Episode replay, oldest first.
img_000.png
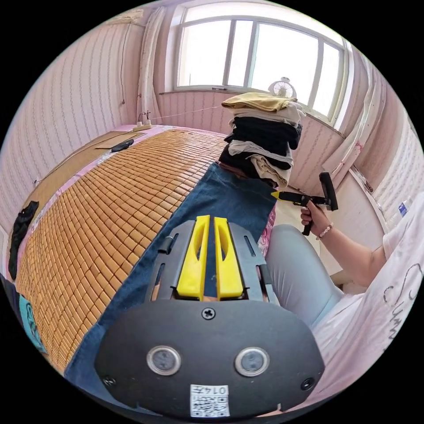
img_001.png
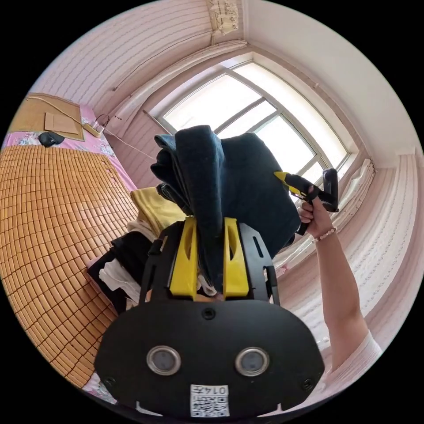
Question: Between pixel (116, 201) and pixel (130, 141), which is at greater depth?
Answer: pixel (130, 141)

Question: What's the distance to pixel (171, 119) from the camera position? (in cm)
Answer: 132.9

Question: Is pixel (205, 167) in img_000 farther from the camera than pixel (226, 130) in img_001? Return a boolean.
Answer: false

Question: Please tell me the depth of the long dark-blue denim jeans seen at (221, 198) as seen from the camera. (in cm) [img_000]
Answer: 39.1

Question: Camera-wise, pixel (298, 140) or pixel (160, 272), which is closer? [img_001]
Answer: pixel (160, 272)

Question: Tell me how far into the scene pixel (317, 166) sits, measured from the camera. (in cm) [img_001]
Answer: 108.4

